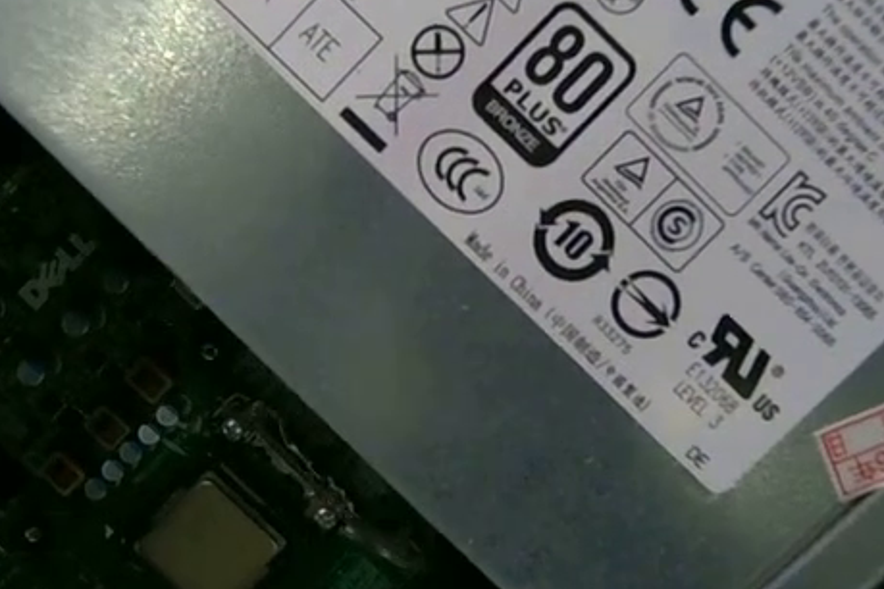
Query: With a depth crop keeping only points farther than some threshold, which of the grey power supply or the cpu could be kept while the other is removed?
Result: The cpu
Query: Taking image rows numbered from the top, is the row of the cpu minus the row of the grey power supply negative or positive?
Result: Positive
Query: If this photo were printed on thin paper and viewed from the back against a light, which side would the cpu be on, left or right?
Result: Right
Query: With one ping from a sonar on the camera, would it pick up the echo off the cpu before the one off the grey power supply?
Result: No
